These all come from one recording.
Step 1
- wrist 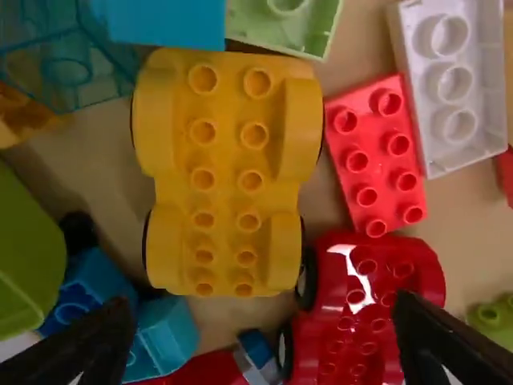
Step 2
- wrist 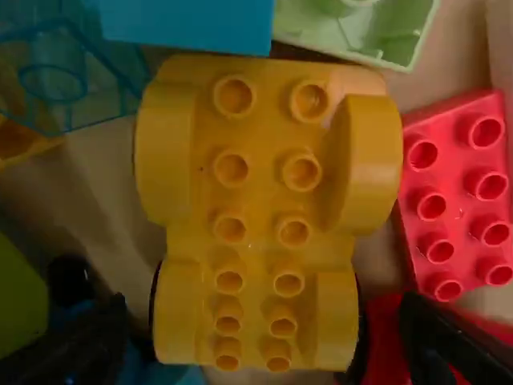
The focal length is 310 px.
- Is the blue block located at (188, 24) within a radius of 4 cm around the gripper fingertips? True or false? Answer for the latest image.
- False.
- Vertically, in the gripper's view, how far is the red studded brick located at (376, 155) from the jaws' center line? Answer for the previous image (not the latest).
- 3.3 cm up.
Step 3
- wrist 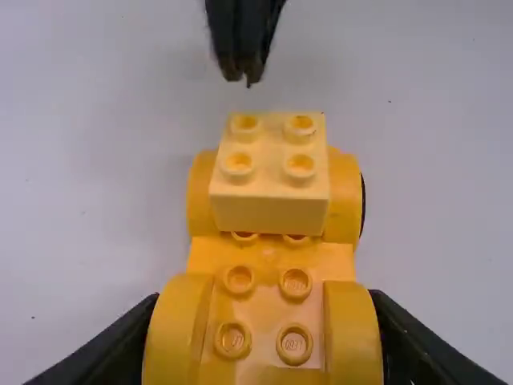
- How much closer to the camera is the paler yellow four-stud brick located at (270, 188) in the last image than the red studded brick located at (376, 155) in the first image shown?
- 3.8 cm.
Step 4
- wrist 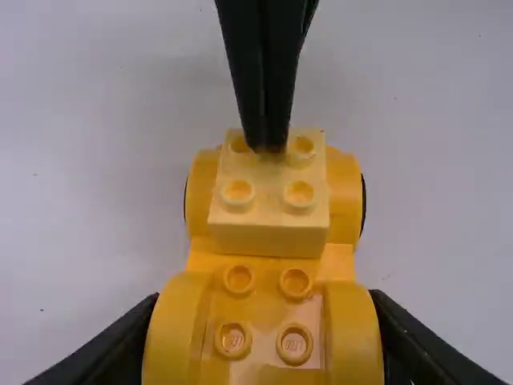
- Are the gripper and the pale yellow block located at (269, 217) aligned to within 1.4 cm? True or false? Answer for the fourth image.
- False.
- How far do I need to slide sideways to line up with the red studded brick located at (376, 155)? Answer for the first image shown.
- 4.4 cm to the right.
